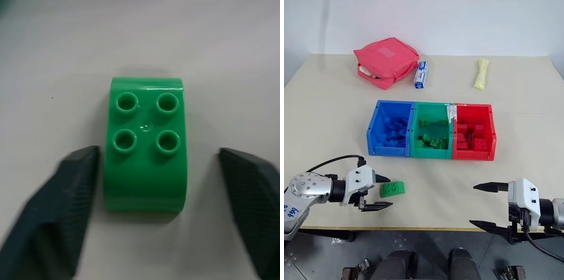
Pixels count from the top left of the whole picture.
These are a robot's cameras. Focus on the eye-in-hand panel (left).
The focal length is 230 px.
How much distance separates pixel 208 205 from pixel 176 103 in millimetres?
44

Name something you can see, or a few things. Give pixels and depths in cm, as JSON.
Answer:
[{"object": "green block", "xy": [146, 152], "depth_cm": 8.3}]

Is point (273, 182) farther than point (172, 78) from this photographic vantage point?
No

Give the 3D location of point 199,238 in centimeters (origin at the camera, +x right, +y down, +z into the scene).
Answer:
(2.3, 3.9, 8.9)

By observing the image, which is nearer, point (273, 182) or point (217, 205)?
point (273, 182)

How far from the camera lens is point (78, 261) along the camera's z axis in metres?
0.073

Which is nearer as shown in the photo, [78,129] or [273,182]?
[273,182]

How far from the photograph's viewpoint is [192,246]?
3.48 inches

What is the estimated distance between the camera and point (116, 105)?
0.284 ft

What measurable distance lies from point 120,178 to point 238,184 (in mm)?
44

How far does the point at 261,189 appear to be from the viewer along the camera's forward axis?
7.0cm

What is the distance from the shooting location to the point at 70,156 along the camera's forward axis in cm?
8.3

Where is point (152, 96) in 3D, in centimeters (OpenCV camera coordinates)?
(0.5, -1.7, 9.0)

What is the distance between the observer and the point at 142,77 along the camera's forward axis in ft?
0.364

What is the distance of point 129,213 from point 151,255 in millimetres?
18

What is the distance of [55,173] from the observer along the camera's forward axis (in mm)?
72

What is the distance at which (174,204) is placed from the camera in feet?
0.278

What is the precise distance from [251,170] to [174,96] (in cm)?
3.8
